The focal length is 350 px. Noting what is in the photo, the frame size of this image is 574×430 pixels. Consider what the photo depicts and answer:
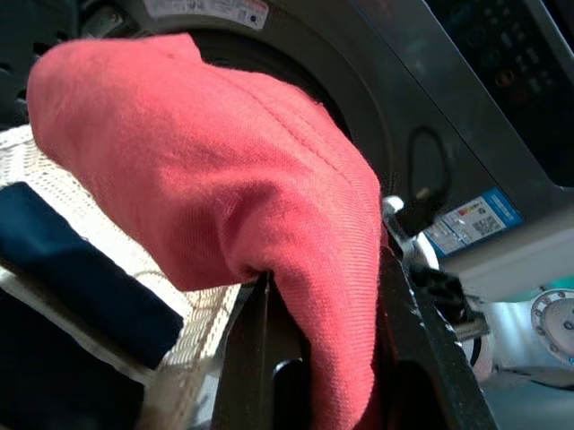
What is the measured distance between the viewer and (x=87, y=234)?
419 millimetres

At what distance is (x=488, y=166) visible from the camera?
0.38m

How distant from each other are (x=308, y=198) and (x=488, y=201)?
1.292ft

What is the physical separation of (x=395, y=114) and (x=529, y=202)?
7.52 inches

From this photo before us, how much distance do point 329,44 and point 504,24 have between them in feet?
0.48

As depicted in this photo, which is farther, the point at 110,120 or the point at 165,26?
the point at 165,26

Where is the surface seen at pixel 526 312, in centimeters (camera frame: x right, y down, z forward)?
(15.9, 6.2, 22.9)

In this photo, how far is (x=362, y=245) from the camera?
0.08 metres

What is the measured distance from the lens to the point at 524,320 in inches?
8.89

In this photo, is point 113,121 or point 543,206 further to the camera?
point 543,206

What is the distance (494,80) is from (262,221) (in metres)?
0.33

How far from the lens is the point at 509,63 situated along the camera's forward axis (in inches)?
12.05

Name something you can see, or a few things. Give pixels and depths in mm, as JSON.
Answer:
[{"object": "red fabric", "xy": [224, 205], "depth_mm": 91}]

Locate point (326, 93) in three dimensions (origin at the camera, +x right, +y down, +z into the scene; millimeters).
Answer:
(44, -132, 369)

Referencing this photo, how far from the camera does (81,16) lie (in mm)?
347

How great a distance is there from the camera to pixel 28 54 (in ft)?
1.07

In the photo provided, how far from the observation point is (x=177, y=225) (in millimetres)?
98

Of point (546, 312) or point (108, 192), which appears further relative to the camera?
point (546, 312)
